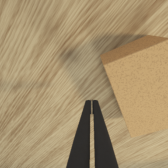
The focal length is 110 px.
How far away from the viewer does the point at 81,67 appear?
6.85 inches

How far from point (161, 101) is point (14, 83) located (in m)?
0.236

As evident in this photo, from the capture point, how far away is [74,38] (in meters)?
0.153

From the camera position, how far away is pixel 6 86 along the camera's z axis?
199 millimetres

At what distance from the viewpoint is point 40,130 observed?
0.827 ft

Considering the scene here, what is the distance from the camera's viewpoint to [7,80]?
0.192 metres

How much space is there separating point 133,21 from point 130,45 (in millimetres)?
33

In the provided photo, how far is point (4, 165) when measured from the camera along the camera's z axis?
33.7 cm

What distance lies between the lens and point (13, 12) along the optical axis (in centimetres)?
14.3

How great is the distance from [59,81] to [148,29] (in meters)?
0.158

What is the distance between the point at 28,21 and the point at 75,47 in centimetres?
7.0

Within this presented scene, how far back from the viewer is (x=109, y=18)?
0.139 meters

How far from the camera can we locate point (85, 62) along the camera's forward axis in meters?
0.169

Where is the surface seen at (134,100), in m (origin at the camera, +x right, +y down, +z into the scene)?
(0.069, 0.023, 0.142)

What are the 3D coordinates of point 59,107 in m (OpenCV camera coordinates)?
(-0.049, 0.048, 0.217)

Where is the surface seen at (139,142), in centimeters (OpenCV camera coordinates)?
(14.2, 14.8, 26.1)
